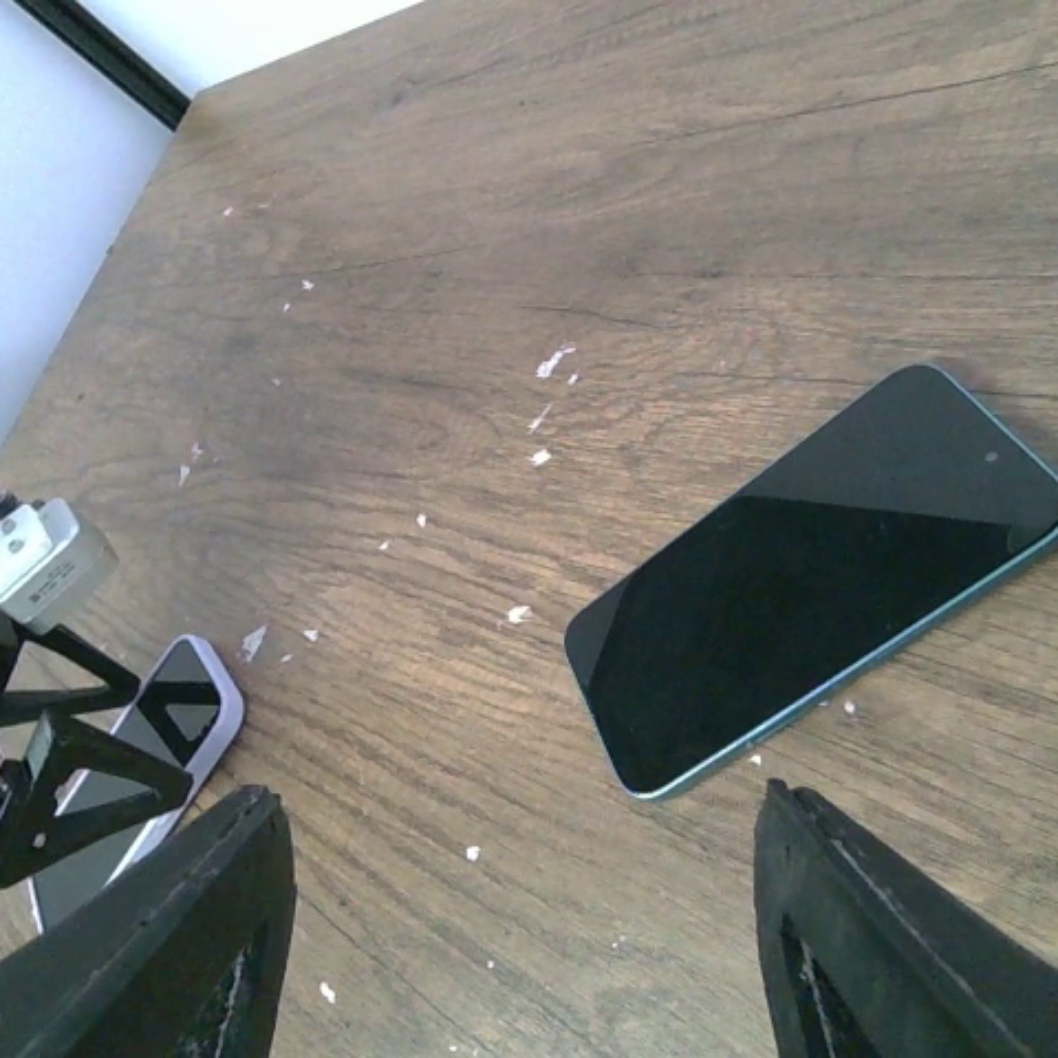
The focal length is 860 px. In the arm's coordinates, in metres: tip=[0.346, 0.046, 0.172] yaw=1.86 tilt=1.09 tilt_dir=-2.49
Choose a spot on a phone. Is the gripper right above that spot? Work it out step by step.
Phone: pixel (904, 508)
Spot straight below the gripper: (895, 946)
Gap right in the picture ≈ 0.028 m
Gap up in the picture ≈ 0.109 m
Picture right, in the arm's axes = (cos(yaw), sin(yaw)) = (cos(1.86), sin(1.86)) = (-0.285, 0.958)
Picture up, in the arm's axes = (-sin(yaw), cos(yaw)) = (-0.958, -0.285)
Move = gap right * picture right + gap up * picture up = 0.028 * (-0.285, 0.958) + 0.109 * (-0.958, -0.285) = (-0.112, -0.004) m
Target = tip + move = (0.346, 0.046) + (-0.112, -0.004) = (0.234, 0.042) m
Distance to move = sqrt((-0.112)^2 + (-0.004)^2) = 0.112 m
Lined up (within 0.02 m)? 0.112 >= 0.02, so no
